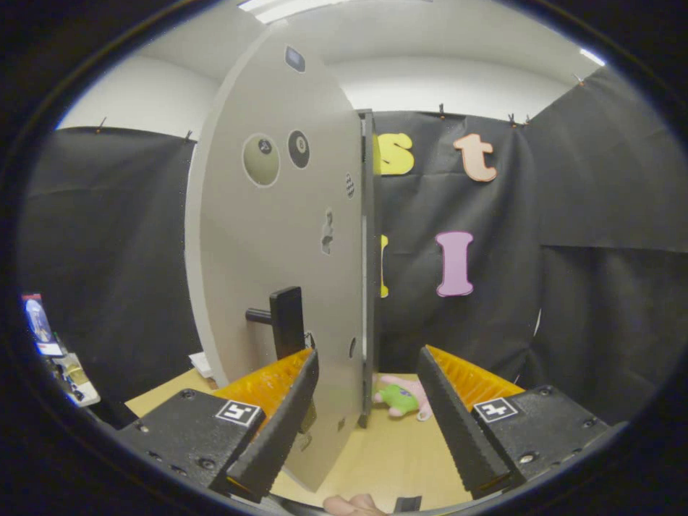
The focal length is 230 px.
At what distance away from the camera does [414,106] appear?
905mm

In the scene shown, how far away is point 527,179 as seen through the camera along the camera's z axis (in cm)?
72.5

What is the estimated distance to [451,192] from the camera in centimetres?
85.9

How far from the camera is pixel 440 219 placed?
2.903 feet

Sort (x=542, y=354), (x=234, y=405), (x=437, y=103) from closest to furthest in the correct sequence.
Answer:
(x=234, y=405), (x=542, y=354), (x=437, y=103)

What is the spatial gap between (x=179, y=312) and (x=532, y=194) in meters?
1.838

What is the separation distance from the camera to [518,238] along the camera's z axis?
2.522 feet

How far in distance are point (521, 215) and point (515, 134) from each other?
469 millimetres

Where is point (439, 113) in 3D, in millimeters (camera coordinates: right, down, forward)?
(437, -790, 826)

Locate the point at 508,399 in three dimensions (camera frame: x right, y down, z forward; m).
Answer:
(0.075, 0.076, 0.065)

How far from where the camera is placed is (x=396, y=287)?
0.954 meters

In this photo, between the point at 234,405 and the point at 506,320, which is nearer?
the point at 234,405

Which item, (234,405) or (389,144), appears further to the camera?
(389,144)

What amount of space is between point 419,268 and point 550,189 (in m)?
0.726

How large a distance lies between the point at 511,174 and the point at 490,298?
2.075 feet

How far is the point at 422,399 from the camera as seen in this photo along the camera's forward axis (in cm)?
55.4

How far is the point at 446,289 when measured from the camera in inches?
34.88
